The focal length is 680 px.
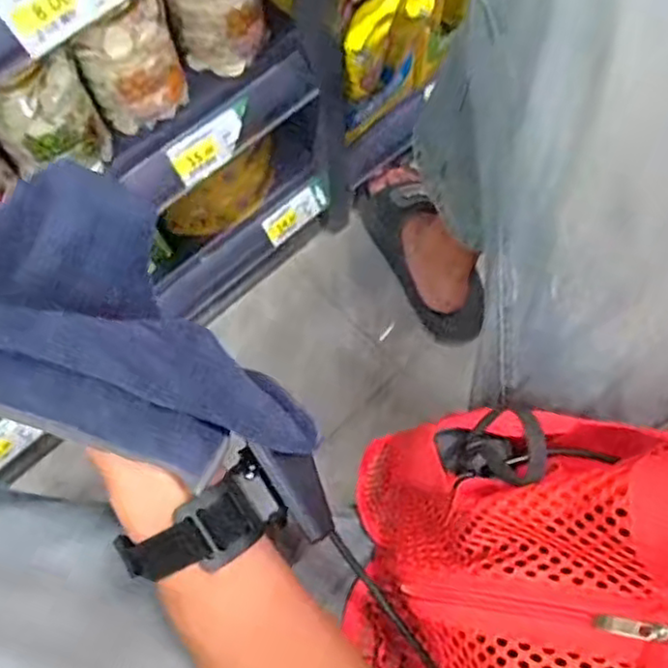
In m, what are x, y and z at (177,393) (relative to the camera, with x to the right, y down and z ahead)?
(-0.073, 0.029, 0.320)

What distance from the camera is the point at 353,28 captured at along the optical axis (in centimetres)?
68.8

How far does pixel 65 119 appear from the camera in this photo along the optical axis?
1.878ft

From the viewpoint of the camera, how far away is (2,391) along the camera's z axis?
0.295 m

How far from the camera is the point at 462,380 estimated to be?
0.865 m

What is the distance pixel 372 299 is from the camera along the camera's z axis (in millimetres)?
912

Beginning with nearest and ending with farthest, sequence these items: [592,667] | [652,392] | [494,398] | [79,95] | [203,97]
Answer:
1. [592,667]
2. [652,392]
3. [494,398]
4. [79,95]
5. [203,97]

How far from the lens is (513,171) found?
465mm

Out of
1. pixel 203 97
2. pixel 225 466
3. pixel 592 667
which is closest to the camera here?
pixel 592 667

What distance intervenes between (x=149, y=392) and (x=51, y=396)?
1.63 inches

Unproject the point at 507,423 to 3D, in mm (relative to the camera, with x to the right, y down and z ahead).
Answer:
(103, 54, 396)

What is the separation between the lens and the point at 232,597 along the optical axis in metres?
0.320

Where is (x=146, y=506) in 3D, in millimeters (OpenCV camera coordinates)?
(-91, 84, 323)

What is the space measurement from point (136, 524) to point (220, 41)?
461 millimetres

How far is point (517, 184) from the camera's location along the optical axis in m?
0.457

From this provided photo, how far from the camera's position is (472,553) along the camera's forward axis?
342 millimetres

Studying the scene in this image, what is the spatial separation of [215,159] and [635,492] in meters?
0.508

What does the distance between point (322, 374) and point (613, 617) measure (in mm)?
625

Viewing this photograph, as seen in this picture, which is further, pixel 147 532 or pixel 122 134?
pixel 122 134

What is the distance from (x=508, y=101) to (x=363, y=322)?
1.537 ft

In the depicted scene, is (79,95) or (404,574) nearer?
(404,574)

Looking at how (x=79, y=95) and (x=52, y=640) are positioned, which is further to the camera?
(x=79, y=95)

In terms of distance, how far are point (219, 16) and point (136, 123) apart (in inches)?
4.53
